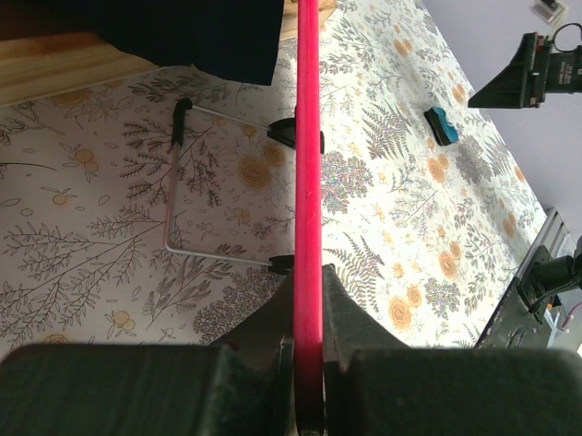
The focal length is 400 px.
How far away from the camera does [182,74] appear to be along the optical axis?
0.410m

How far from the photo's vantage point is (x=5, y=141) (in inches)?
11.55

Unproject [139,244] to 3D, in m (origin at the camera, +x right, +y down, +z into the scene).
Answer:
(-0.118, 0.021, 0.320)

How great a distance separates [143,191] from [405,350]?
334mm

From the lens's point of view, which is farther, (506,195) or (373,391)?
(506,195)

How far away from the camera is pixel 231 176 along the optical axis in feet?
1.305

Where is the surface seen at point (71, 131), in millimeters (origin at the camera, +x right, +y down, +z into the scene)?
(-172, -68, 323)

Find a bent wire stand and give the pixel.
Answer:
(168, 208)

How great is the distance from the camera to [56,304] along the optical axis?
273 mm

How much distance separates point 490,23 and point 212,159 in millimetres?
833

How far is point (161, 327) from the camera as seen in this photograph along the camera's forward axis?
1.004 feet

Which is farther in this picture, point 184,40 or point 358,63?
point 358,63

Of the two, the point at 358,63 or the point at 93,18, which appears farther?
the point at 358,63

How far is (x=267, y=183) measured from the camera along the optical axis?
16.57 inches

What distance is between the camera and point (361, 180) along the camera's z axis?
0.518 meters

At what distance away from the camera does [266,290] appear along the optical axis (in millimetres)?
370

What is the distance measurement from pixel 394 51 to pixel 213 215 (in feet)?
1.765
